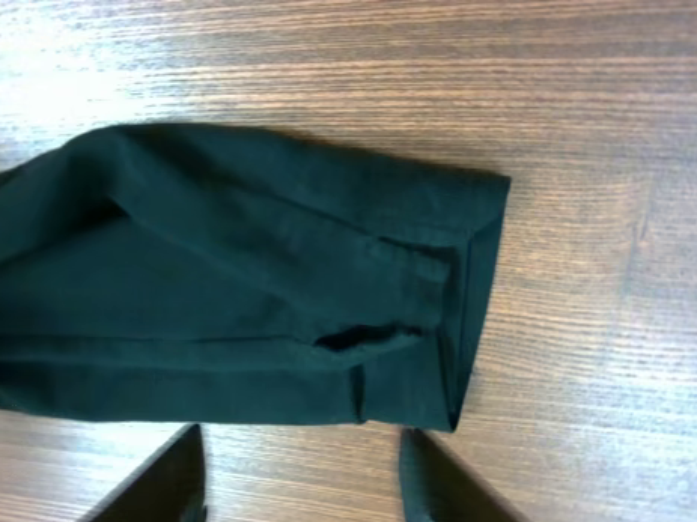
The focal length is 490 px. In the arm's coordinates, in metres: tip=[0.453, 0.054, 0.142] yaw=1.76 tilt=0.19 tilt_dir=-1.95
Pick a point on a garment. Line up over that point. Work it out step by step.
Garment: pixel (194, 273)
Going straight down, the gripper lands at: (361, 255)
Error right in the image ≈ -0.082 m
Error up in the image ≈ -0.016 m
Image right, in the arm's axes = (cos(yaw), sin(yaw)) = (cos(1.76), sin(1.76)) = (-0.188, 0.982)
Image up, in the arm's axes = (-sin(yaw), cos(yaw)) = (-0.982, -0.188)
Move = error right × image right + error up × image up = -0.082 × (-0.188, 0.982) + (-0.016) × (-0.982, -0.188) = (0.031, -0.078) m
Goal = tip + move = (0.453, 0.054) + (0.031, -0.078) = (0.484, -0.024) m
Distance to move = √(0.031² + (-0.078)²) = 0.084 m
Already lined up (within 0.02 m)? 0.084 ≥ 0.02, so no
